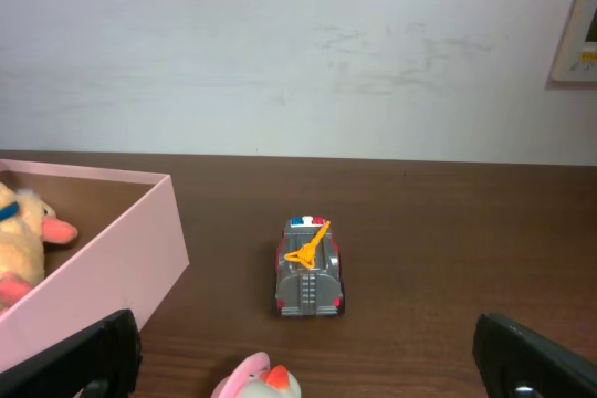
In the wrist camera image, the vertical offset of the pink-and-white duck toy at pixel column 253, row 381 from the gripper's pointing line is 12.5 centimetres down.
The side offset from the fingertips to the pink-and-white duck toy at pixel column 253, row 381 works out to 3.6 centimetres to the left.
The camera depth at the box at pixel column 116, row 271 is 25.9 centimetres.
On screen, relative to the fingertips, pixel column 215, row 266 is higher.
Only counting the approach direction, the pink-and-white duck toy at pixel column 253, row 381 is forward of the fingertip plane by 8.2 centimetres.
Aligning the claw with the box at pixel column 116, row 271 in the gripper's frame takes 14.2 centimetres to the left and 8.5 centimetres down.
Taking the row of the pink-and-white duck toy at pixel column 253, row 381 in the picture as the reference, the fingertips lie above it.
